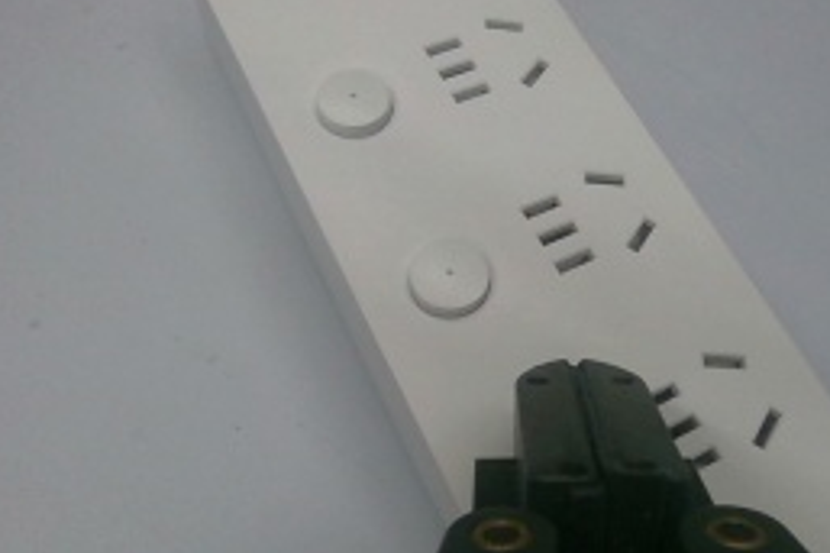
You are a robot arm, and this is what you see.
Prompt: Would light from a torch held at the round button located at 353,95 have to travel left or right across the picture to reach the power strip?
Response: right

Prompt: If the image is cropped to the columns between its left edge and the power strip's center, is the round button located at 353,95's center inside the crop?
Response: yes

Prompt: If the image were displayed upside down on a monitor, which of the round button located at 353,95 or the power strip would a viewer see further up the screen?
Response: the power strip

